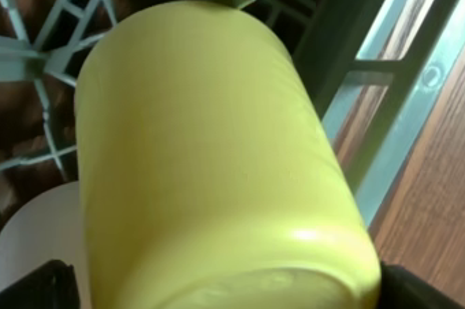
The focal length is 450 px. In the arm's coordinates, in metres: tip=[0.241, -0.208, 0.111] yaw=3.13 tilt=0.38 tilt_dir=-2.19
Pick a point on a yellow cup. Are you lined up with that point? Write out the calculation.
Yellow cup: at (235, 271)
Spot straight below the gripper: (223, 283)
Error right in the image ≈ -0.002 m
Error up in the image ≈ 0.012 m
Image right, in the arm's axes = (cos(yaw), sin(yaw)) = (cos(3.13), sin(3.13)) = (-1.000, 0.012)
Image up, in the arm's axes = (-sin(yaw), cos(yaw)) = (-0.012, -1.000)
Move = error right · image right + error up · image up = -0.002 · (-1.000, 0.012) + 0.012 · (-0.012, -1.000) = (0.002, -0.012) m
Goal = tip + move = (0.241, -0.208) + (0.002, -0.012) = (0.243, -0.220) m
Length of the move = √(0.002² + (-0.012)²) = 0.012 m
Lined up (within 0.02 m)? 0.012 < 0.02, so yes
